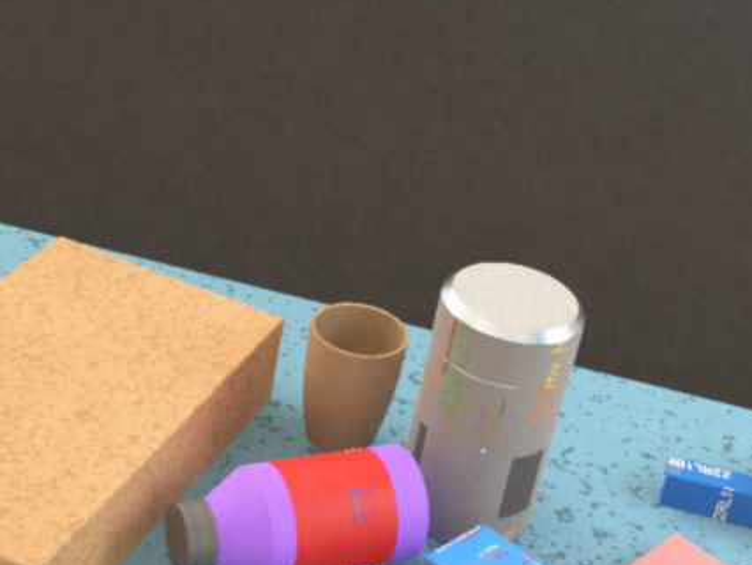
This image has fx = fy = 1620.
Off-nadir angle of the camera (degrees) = 60
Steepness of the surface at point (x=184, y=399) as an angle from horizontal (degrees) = 0
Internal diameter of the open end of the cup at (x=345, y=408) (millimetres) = 44
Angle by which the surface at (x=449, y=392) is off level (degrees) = 90
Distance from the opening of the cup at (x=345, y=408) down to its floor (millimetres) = 61
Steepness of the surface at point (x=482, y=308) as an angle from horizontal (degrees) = 2
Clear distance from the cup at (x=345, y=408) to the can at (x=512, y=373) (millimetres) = 19
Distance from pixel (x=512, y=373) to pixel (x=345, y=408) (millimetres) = 109
